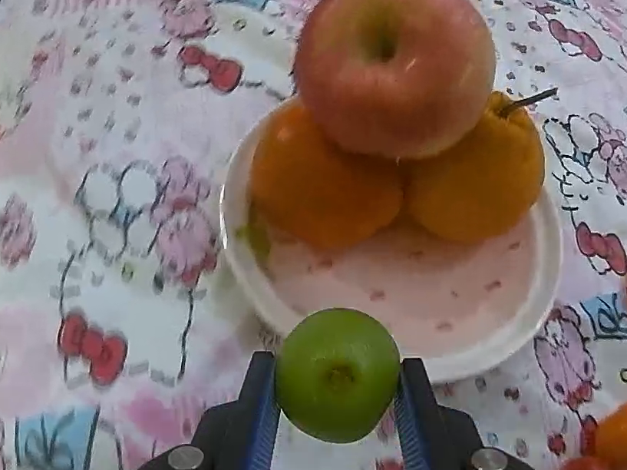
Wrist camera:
**Question:** Quick one: is the small green fruit near x=338, y=365 under 70 millimetres wide?
**Answer:** Yes

**Question:** Distance of the red apple near x=394, y=60 relative to the white plate near x=462, y=338? (Unit: millimeters)
**Answer:** 147 millimetres

**Question:** Camera-to-white plate range? (Unit: millimeters)
**Answer:** 241 millimetres

**Question:** Distance from camera: which is greater, the red apple or the small green fruit near x=338, y=365?
**Answer:** The red apple

